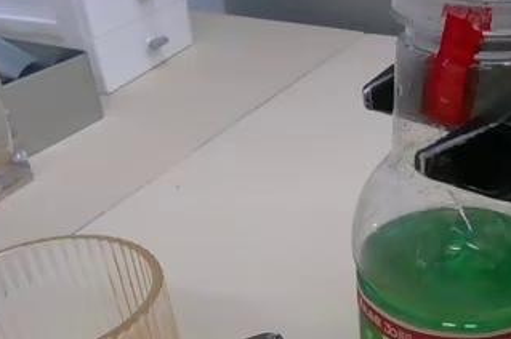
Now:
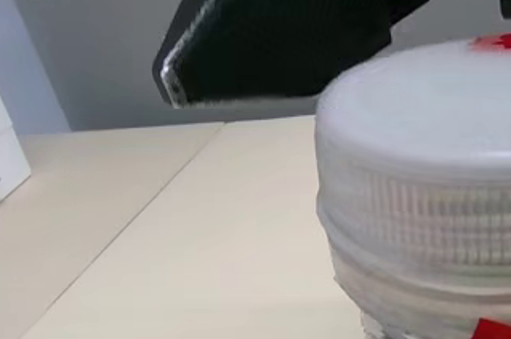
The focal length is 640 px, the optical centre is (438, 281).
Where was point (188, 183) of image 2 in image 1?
[322, 78]
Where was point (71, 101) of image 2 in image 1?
out of view
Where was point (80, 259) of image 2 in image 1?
[222, 121]
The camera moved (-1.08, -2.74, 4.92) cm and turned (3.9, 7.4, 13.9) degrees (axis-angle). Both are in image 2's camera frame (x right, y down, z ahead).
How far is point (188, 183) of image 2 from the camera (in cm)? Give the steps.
Match in image 1: (322, 78)
Lens distortion: small
Without the rotation = (322, 78) rotated by (-3.9, -7.4, -13.9) degrees = (196, 162)
Parallax in y = 162 - 183 = -21 px
Pixels from centre = 162 - 281 = -119 px
Depth = (focal length × move down - pixels from centre × move ahead) / parallax = (640 × (-2.74) - (-119) × 4.92) / (-21) = (-1753.6 - (-585.48)) / (-21) = -1168.12 / (-21) = 55.6 cm
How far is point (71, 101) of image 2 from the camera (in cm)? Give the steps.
Match in image 1: out of view, so can't triangulate
Depth by eye ≈ 84.2 cm
